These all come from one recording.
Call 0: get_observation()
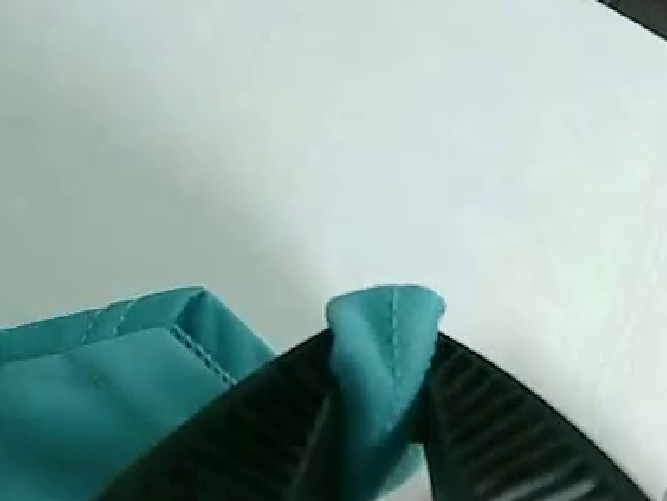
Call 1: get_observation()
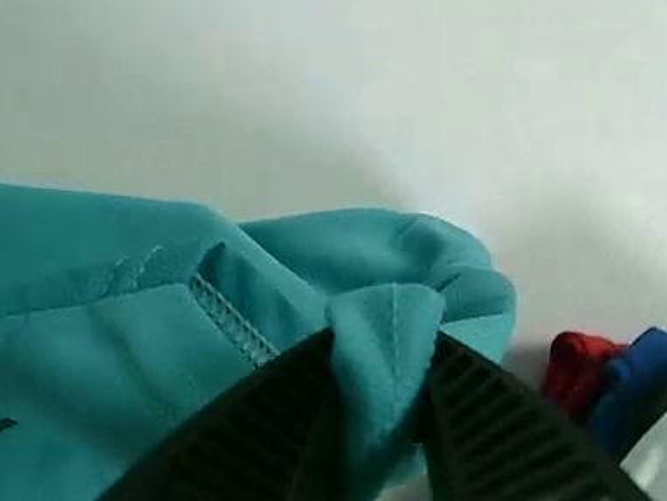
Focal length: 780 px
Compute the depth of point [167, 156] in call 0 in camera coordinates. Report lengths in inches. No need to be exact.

Approximately 12 inches.

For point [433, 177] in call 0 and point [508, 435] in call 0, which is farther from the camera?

Point [433, 177] in call 0.

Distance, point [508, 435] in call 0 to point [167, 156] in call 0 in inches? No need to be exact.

Approximately 9 inches.

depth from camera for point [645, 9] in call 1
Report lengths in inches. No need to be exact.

Approximately 12 inches.

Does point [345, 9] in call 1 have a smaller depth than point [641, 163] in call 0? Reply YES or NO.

YES.

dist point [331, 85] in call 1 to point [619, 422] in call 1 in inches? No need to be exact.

Approximately 6 inches.

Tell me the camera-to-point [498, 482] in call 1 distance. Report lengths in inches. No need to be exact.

Approximately 4 inches.

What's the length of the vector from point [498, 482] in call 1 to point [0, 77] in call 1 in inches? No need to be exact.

Approximately 10 inches.

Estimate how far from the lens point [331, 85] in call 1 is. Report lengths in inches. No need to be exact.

Approximately 11 inches.

